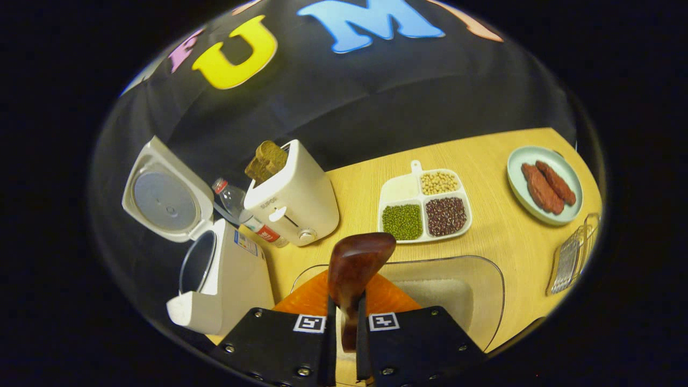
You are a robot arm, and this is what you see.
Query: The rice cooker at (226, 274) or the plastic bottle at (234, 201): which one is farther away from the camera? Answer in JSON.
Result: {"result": "plastic bottle"}
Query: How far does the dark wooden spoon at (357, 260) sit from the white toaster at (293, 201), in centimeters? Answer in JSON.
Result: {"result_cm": 19.2}
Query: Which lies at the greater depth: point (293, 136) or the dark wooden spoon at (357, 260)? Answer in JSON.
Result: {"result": "point (293, 136)"}
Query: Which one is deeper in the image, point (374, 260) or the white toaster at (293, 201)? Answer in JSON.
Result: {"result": "white toaster at (293, 201)"}
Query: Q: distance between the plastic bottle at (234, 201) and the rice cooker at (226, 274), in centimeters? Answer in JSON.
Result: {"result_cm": 14.7}
